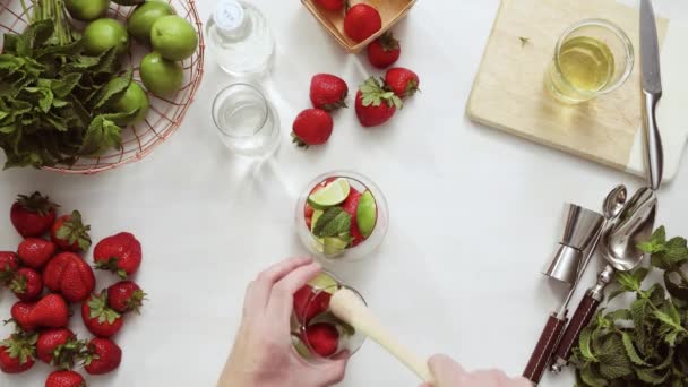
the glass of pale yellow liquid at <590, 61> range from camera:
96.5 centimeters
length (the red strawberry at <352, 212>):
5.4 centimeters
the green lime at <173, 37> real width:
4.5 centimeters
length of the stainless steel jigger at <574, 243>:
7.4 centimeters
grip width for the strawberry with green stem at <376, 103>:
4.3 centimeters
